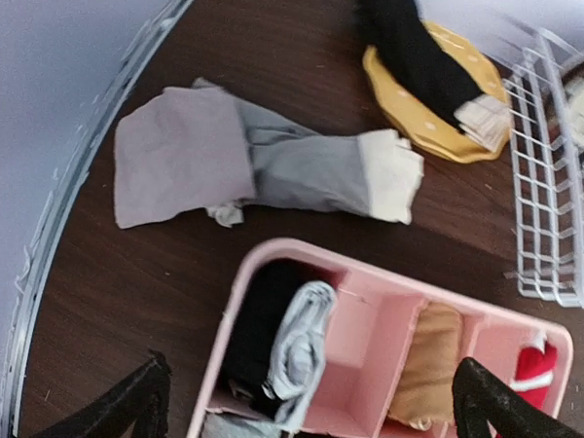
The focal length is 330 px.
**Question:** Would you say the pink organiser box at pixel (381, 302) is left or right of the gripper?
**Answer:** Right.

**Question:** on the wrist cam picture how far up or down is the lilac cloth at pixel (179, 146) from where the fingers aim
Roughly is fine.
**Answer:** Up 3 centimetres.

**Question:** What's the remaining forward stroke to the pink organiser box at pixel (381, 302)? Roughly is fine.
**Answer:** 16 centimetres.

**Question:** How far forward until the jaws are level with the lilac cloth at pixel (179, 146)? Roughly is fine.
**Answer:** 18 centimetres.

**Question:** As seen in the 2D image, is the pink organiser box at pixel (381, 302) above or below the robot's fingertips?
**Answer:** Above.

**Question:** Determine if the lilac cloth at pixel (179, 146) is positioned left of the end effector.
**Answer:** Yes.

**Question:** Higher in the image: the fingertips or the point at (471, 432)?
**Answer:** The fingertips.

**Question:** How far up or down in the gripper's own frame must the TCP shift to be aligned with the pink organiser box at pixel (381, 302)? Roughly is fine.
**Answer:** Down 10 centimetres.

